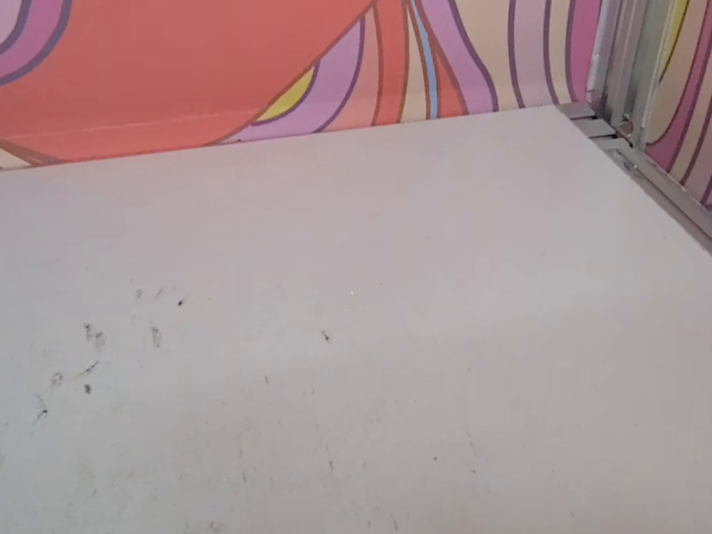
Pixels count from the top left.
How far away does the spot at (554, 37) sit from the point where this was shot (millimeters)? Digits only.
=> 471
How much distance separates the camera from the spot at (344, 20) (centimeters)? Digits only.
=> 44
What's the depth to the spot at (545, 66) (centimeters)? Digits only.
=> 48
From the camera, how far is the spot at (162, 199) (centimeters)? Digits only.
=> 38
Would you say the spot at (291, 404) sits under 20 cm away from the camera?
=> No
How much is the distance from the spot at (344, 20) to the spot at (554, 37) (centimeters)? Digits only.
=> 16
